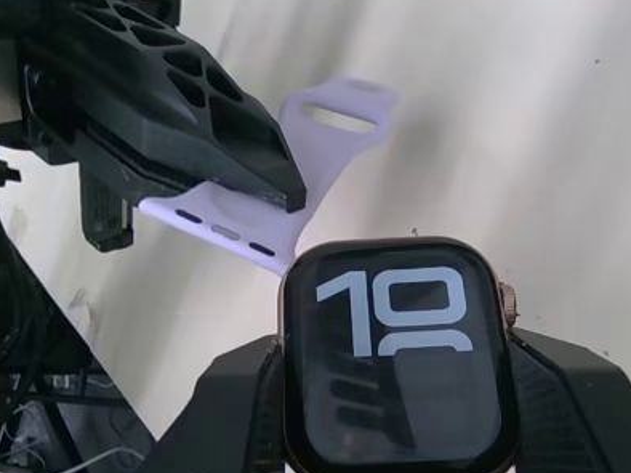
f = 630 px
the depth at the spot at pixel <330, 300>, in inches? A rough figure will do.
4 in
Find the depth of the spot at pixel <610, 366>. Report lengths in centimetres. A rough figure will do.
8 cm
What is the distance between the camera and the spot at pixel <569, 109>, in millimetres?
177 mm
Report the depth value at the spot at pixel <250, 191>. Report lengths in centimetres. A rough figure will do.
13 cm
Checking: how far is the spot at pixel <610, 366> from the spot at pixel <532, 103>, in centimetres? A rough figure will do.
13 cm
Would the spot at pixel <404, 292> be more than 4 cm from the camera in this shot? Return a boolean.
True
